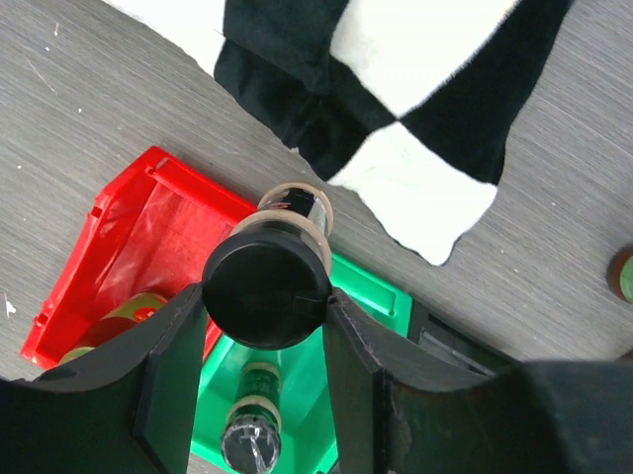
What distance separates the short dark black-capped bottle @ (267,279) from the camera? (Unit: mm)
Looks like 130 millimeters.
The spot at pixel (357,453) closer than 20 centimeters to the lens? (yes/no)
Yes
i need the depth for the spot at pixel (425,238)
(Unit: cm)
Estimated at 34.7 centimeters.
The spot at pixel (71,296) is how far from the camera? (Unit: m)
0.300 meters from the camera.
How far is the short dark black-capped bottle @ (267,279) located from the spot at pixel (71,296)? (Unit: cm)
Roughly 24.1 centimeters in a straight line.
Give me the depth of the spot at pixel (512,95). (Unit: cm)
Estimated at 25.3 centimeters.
